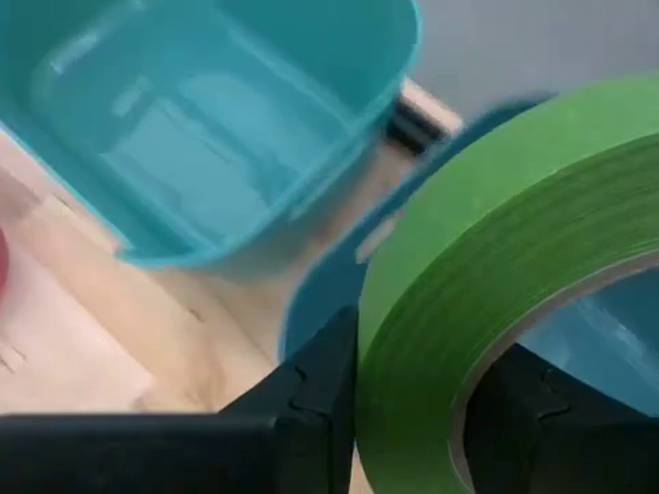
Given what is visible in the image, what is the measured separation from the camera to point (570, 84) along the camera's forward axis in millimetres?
1265

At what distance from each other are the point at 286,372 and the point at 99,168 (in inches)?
11.93

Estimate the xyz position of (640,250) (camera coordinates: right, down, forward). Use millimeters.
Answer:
(43, 0, 58)

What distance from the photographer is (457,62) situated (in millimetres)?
1308

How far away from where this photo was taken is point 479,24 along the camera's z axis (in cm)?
134.3

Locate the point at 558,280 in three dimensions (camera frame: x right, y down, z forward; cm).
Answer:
(3.3, 0.5, 6.2)

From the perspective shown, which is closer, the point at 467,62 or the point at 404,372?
the point at 404,372

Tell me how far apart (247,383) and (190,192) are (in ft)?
0.443

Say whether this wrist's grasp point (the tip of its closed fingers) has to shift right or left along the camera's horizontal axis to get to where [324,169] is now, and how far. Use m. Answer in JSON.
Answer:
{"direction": "left", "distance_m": 0.021}

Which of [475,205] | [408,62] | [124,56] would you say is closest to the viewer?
[475,205]

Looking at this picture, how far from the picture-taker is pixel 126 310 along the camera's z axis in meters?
0.298

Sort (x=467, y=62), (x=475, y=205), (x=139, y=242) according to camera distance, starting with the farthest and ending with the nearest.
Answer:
(x=467, y=62) > (x=139, y=242) > (x=475, y=205)

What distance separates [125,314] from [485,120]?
247 millimetres

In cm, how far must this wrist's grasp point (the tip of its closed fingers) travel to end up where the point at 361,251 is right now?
9.3

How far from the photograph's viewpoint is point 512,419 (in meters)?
0.063

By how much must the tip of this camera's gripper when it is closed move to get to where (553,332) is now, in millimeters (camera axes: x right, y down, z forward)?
(123, 35, 163)

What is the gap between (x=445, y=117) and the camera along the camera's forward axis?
1.012ft

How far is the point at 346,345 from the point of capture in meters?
0.082

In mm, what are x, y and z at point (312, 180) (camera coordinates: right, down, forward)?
(-7, -29, 192)

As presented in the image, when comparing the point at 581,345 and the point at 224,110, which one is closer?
the point at 581,345

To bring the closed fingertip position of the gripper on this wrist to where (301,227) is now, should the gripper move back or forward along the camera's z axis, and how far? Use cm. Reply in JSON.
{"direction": "forward", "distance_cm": 17.0}

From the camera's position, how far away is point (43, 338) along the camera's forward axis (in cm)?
29.6

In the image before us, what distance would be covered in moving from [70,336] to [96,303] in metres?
0.025

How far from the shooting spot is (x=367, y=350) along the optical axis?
0.239 ft

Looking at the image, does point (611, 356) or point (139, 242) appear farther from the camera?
point (611, 356)

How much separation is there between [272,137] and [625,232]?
0.288m
